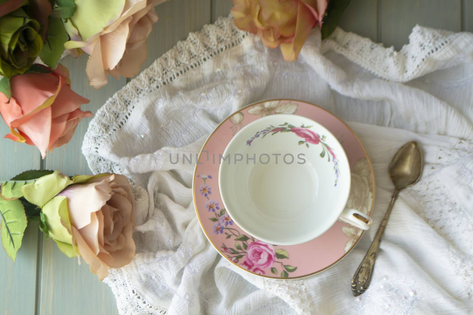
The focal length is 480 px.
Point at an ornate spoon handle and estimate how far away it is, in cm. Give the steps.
Location: (370, 256)
Opposite edges: (354, 295), (397, 189)
Apparent size = √((397 - 354)² + (295 - 189)²) = 114 px
Real size ≈ 9.3 cm
Distance from the camera = focal length · real size / apparent size = 480 · 9.3 / 114 = 39.2 cm
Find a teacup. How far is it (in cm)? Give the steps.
Location: (286, 181)
Opposite edges: (226, 148), (369, 225)
Apparent size = √((369 - 226)² + (225 - 148)²) = 162 px
Real size ≈ 13.3 cm
Distance from the camera = focal length · real size / apparent size = 480 · 13.3 / 162 = 39.4 cm
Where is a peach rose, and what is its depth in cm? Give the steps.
Location: (88, 217)
Opposite edges: (40, 177), (134, 255)
Apparent size = √((134 - 40)² + (255 - 177)²) = 122 px
Real size ≈ 8.8 cm
Distance from the camera = focal length · real size / apparent size = 480 · 8.8 / 122 = 34.6 cm
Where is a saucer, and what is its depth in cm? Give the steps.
Location: (256, 248)
Opposite edges: (195, 208), (372, 189)
Apparent size = √((372 - 195)² + (208 - 189)²) = 178 px
Real size ≈ 14.4 cm
Distance from the camera = focal length · real size / apparent size = 480 · 14.4 / 178 = 38.8 cm
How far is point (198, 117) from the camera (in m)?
0.410
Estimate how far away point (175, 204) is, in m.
0.405
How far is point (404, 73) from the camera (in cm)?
40.0
